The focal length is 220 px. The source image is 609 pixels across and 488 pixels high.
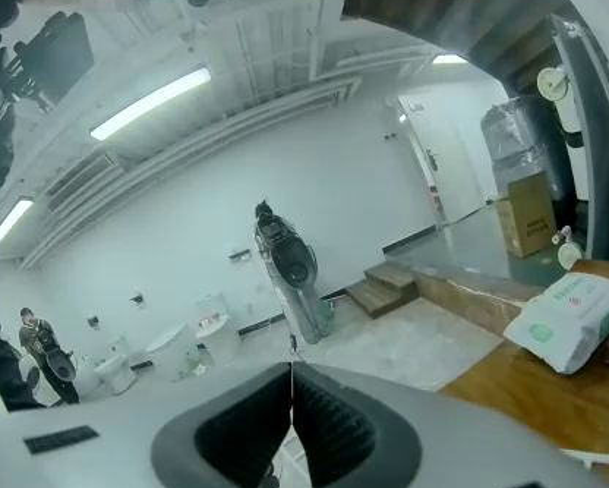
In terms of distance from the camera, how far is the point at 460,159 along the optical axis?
2.92m

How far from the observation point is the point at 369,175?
292.7cm

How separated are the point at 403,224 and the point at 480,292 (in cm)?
194.0

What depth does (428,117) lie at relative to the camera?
2.87 metres

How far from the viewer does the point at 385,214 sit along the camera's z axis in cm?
294.6

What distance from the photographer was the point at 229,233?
283.4cm

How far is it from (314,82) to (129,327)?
4409mm

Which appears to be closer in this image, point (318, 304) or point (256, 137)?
point (318, 304)

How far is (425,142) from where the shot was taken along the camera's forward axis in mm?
2859

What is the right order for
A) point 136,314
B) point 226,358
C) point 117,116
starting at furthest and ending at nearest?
1. point 136,314
2. point 226,358
3. point 117,116

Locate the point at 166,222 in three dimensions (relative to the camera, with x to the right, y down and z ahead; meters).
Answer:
(-1.930, -0.330, 2.782)

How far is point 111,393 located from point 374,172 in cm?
479.7

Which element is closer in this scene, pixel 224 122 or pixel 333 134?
pixel 224 122

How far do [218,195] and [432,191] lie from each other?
2.97 m

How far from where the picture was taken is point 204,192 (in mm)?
2805

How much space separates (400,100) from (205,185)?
3.03 meters

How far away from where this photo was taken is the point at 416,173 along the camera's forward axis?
2978mm

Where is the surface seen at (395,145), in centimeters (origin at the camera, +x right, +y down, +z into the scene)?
(131.2, -140.9, 295.6)

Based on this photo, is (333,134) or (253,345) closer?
(253,345)

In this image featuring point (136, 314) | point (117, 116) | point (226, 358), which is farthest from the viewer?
point (136, 314)

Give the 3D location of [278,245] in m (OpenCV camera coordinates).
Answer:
(-0.215, 0.011, 1.850)

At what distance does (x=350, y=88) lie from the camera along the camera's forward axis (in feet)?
8.70

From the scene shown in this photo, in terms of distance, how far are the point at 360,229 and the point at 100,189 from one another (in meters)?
3.62
